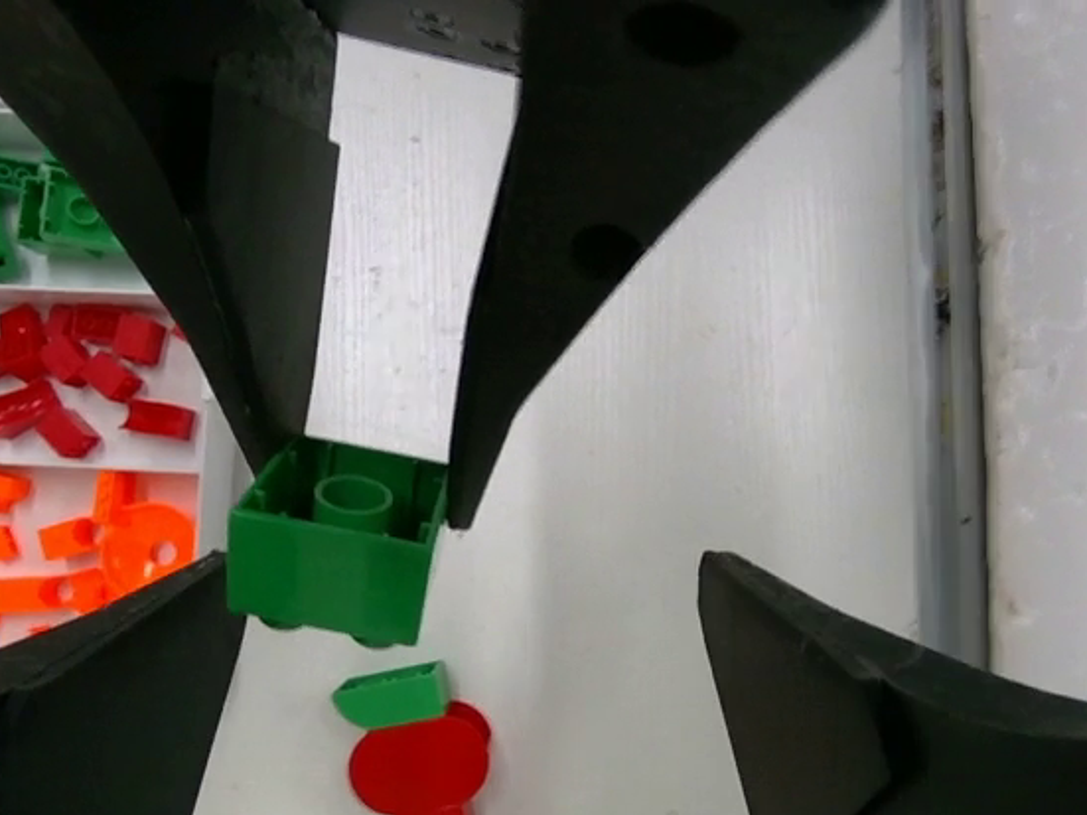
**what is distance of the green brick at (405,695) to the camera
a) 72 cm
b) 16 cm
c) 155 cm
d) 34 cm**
d

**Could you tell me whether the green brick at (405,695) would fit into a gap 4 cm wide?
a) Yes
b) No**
a

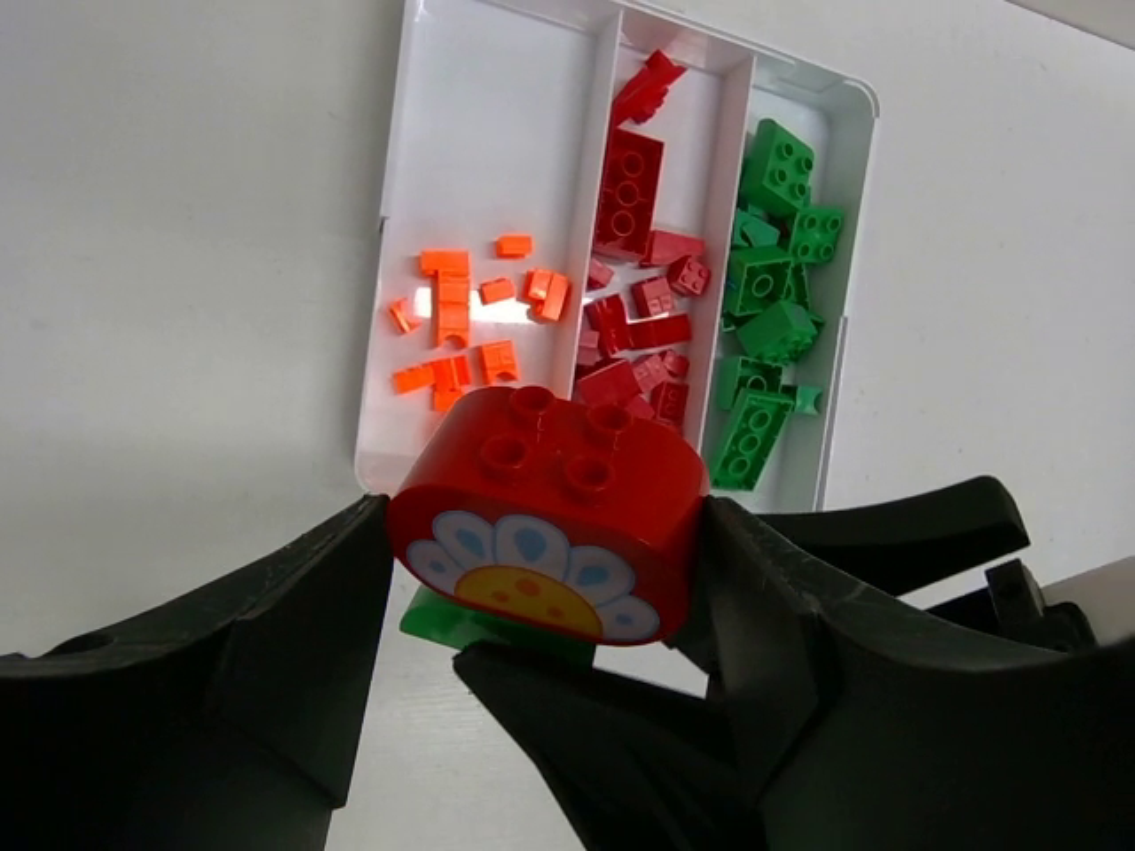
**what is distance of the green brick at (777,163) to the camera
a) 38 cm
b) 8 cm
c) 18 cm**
a

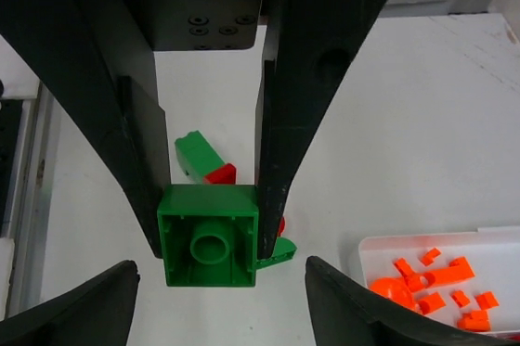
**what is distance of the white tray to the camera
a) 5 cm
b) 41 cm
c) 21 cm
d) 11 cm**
b

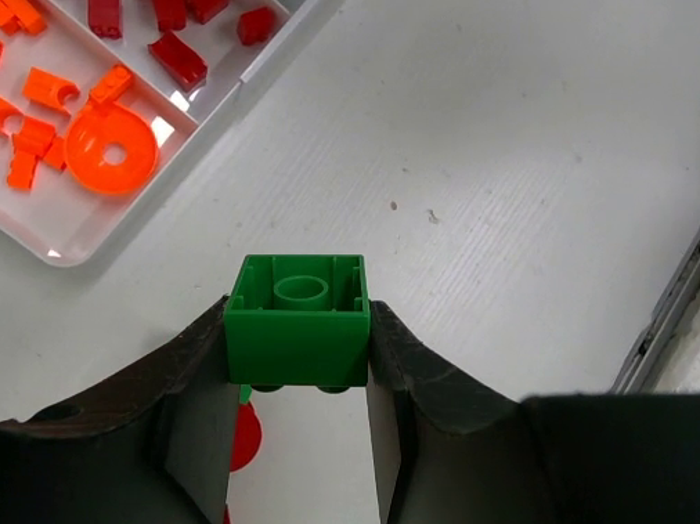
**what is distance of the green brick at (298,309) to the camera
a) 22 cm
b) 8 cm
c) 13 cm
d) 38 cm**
c

